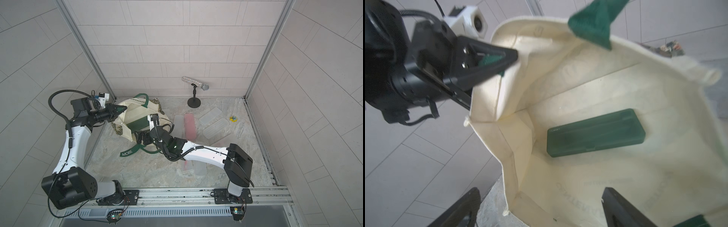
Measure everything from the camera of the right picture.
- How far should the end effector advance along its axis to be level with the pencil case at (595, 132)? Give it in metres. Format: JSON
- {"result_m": 0.149}
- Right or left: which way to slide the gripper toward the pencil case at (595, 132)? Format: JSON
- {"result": "right"}
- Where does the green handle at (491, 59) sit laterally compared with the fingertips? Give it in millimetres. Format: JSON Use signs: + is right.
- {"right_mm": -67}
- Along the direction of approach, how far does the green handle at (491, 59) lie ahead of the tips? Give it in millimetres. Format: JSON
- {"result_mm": 114}
